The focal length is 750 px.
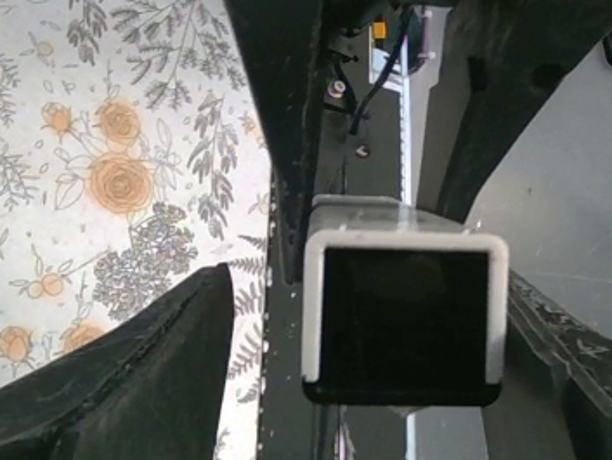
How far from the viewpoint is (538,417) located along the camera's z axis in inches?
3.76

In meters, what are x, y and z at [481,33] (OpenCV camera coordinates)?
(0.038, -0.042, 0.156)

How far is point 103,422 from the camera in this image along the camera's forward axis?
7.8 centimetres

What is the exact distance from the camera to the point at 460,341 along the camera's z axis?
0.107 meters

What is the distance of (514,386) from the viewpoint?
0.108 metres

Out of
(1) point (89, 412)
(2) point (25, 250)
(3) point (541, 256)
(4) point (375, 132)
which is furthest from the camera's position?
(3) point (541, 256)

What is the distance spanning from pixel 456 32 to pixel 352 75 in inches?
17.06

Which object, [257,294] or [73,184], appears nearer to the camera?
[73,184]

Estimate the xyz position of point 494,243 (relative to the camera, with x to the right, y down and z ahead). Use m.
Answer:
(0.028, 0.002, 0.107)

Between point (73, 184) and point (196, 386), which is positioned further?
point (73, 184)

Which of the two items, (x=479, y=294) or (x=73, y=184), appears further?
(x=73, y=184)

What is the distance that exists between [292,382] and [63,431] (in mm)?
449

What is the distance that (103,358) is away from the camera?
0.098 meters

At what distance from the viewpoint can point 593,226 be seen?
74.5 cm

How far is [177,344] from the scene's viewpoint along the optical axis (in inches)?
4.17

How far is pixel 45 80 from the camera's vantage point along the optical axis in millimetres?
478

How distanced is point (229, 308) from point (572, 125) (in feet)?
2.309

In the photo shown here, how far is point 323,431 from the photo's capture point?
51.4cm

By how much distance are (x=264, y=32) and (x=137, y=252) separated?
36.0 cm

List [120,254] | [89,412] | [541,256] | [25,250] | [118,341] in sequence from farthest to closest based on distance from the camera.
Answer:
1. [541,256]
2. [120,254]
3. [25,250]
4. [118,341]
5. [89,412]

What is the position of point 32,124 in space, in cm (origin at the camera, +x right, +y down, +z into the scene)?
(-16.6, -6.5, 46.5)
